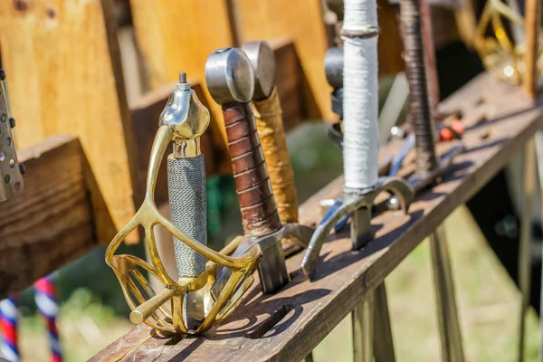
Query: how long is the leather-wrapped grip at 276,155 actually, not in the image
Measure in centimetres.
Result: approximately 10.6 cm
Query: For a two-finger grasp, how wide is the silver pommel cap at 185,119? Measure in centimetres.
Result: approximately 3.5 cm
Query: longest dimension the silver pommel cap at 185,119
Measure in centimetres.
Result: approximately 5.9 cm
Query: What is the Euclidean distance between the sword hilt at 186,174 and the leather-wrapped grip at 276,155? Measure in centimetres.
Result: approximately 17.5 cm
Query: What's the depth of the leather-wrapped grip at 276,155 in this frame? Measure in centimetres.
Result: approximately 101.6 cm
